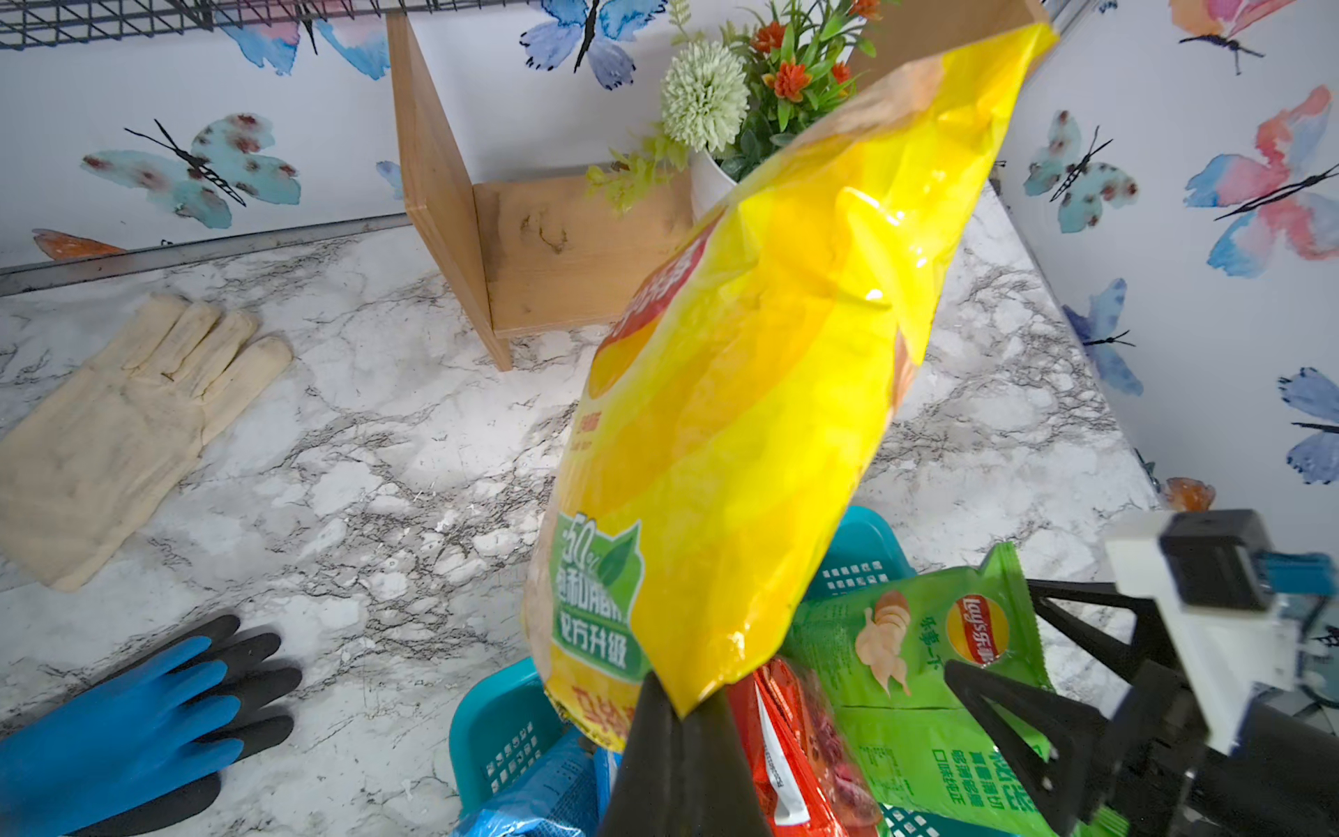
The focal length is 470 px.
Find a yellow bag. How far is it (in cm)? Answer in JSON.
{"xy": [760, 356], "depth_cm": 8.2}
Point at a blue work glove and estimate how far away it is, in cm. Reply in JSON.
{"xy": [137, 745], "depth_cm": 34.1}
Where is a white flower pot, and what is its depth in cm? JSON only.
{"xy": [699, 167], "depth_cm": 35.5}
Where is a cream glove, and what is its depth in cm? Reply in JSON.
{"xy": [160, 358], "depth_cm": 42.7}
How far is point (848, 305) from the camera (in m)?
0.08
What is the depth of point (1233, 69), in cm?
46.7
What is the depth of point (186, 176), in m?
0.42
